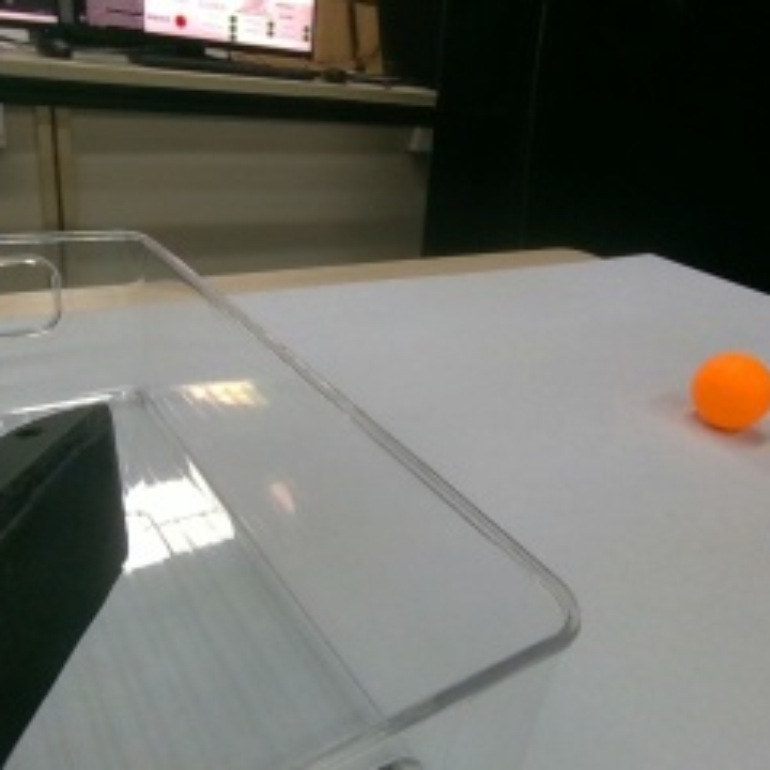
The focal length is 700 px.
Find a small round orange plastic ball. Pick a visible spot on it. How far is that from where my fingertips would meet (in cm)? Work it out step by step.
Where the fingertips would meet: pixel (441, 431), depth ≈ 11.4 cm
Small round orange plastic ball: pixel (733, 380), depth ≈ 35.2 cm
Forward = object depth - fingertip depth = 35.2 - 11.4 = 23.8 cm
Right of the fingertips ≈ 16.8 cm
Down from the fingertips ≈ -1.0 cm
Straight-line distance = √(forward² + right² + down²) = √(23.8² + 16.8² + (-1.0)²) = 29.1 cm
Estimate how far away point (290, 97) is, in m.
1.436
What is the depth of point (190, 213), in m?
1.560
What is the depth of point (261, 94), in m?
1.421
